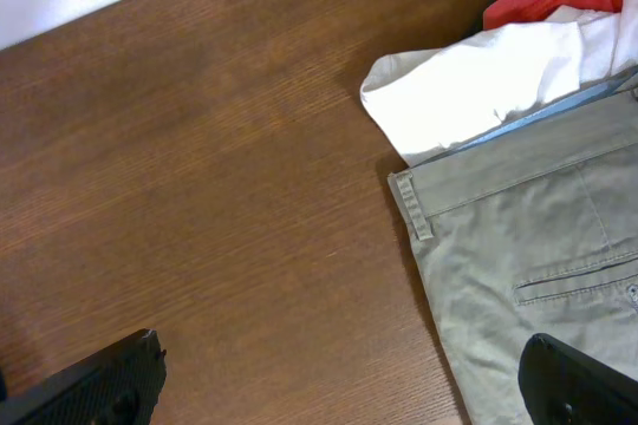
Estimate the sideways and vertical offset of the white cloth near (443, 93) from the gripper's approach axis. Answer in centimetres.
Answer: right by 7.0 cm; up by 3.5 cm
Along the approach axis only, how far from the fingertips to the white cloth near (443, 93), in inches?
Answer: 8.1 in
